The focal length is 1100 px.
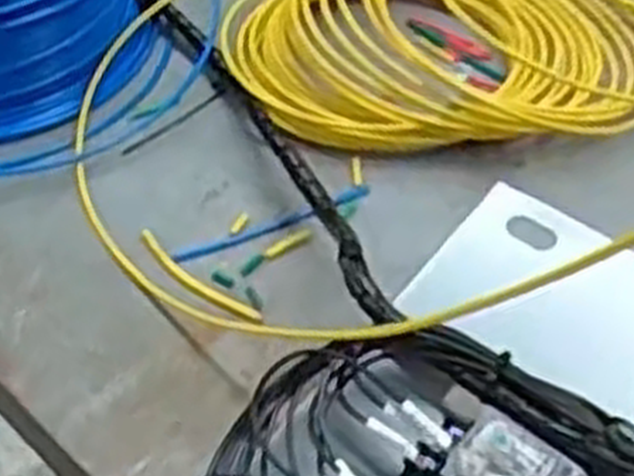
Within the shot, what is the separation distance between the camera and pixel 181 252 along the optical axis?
516mm

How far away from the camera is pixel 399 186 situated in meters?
0.559

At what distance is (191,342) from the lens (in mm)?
483

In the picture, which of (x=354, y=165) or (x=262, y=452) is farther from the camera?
(x=354, y=165)

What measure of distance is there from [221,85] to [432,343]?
240 millimetres

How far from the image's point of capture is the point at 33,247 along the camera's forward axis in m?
0.520

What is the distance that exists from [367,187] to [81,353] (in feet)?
0.550

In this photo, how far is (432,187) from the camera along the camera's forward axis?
1.840 ft

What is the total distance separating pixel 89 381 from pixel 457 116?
224 mm

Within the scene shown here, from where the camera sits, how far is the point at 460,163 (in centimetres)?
57.7

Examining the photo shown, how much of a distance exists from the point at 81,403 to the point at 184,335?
5.6cm

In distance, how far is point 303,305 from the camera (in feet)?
1.648

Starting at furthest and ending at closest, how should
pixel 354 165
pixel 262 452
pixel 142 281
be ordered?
pixel 354 165 > pixel 142 281 > pixel 262 452

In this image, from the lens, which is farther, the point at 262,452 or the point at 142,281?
the point at 142,281

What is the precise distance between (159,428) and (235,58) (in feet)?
0.773

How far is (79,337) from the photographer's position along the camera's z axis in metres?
0.479

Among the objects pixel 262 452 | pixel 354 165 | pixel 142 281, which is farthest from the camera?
pixel 354 165

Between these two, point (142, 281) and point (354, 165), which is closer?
point (142, 281)

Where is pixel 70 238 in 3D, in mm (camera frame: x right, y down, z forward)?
(-119, 0, 521)

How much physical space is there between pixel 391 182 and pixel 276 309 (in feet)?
0.328

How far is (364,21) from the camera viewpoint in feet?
1.960

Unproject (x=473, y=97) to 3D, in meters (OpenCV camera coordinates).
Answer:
(0.073, -0.068, 0.564)

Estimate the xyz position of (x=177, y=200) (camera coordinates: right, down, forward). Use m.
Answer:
(-0.069, -0.018, 0.542)
